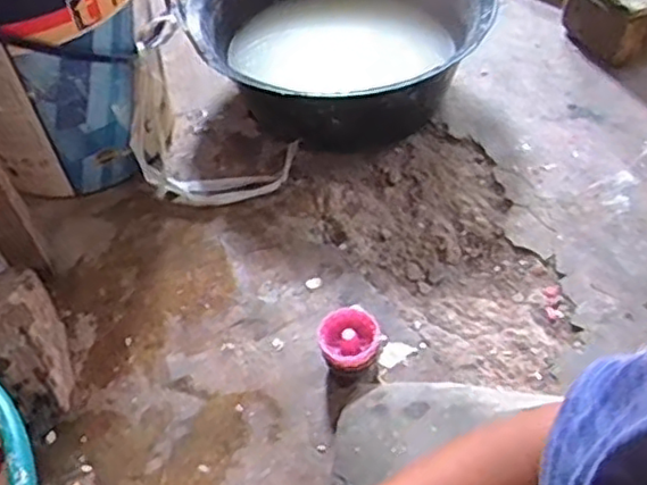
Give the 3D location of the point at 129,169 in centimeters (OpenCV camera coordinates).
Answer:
(-27.0, -10.2, 100.3)

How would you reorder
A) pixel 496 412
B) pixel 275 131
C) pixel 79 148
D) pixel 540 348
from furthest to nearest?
pixel 275 131, pixel 79 148, pixel 540 348, pixel 496 412

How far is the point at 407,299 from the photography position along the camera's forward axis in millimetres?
888

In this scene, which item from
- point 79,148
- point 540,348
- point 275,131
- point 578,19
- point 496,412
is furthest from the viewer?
point 578,19

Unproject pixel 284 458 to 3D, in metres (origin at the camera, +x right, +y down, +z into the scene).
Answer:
(-0.040, 0.222, 0.763)

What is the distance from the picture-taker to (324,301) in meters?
0.874

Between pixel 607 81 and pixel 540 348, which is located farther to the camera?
pixel 607 81

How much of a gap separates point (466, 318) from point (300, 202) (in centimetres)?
27.4

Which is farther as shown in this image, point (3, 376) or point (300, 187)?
point (300, 187)

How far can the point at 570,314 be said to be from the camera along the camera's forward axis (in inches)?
33.94

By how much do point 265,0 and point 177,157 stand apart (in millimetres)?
359

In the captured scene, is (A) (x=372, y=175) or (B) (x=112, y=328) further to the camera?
(A) (x=372, y=175)

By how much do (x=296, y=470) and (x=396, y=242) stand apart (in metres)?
0.332

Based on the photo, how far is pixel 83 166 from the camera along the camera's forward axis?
37.95 inches

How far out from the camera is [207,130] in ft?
3.532

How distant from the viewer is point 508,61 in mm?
1157

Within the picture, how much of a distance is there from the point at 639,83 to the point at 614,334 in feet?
1.484

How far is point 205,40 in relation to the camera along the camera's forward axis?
1014 millimetres

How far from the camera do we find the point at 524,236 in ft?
3.084

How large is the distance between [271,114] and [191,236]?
0.224m

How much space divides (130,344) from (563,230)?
22.10 inches

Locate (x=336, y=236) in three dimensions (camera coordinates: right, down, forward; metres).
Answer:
(0.017, -0.008, 0.960)

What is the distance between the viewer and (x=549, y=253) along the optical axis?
0.914m
